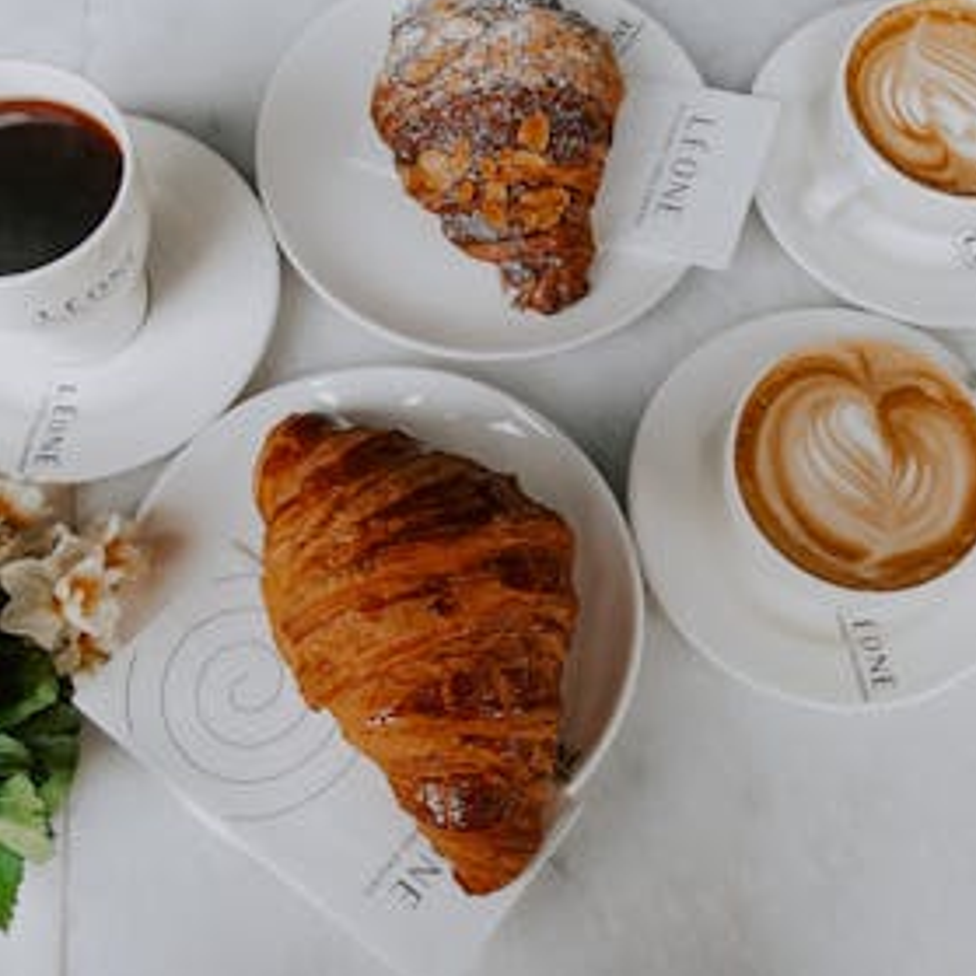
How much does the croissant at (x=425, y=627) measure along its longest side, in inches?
6.2
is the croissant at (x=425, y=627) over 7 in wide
No.
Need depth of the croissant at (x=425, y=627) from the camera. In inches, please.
24.7
